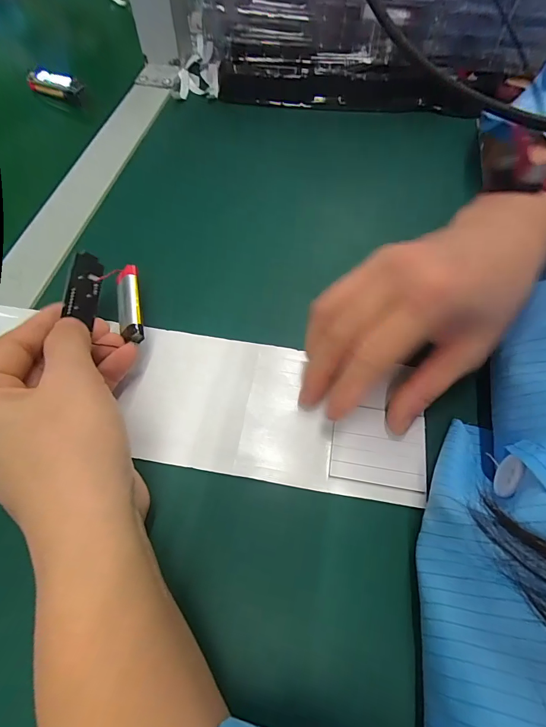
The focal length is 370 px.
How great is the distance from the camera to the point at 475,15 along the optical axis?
312 mm

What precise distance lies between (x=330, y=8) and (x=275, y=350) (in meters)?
0.310

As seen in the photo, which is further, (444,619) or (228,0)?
(228,0)

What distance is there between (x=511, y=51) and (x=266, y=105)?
0.741ft

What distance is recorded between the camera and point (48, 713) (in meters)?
0.110

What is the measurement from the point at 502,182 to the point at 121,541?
261mm

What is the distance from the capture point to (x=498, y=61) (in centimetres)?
34.5

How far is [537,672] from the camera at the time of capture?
0.379 feet

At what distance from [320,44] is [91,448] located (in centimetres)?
39.5

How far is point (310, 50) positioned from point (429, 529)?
0.406 meters

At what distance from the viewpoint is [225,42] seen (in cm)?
35.1

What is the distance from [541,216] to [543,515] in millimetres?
154

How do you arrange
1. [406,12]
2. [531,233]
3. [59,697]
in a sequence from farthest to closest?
[406,12]
[531,233]
[59,697]

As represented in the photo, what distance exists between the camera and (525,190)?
0.203 m

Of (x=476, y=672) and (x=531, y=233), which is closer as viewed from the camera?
(x=476, y=672)

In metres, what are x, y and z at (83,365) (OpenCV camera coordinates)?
(-0.080, 0.001, 0.157)

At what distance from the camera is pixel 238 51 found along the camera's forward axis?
1.168 ft

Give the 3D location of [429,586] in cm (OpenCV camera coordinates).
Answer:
(6.3, 9.0, 15.0)

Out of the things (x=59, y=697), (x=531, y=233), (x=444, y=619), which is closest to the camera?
(x=59, y=697)

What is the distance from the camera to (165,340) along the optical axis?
0.230m

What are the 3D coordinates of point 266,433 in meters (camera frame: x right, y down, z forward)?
(-0.004, 0.039, 0.206)

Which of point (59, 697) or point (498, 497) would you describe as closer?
point (59, 697)

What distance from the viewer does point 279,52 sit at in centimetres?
34.9
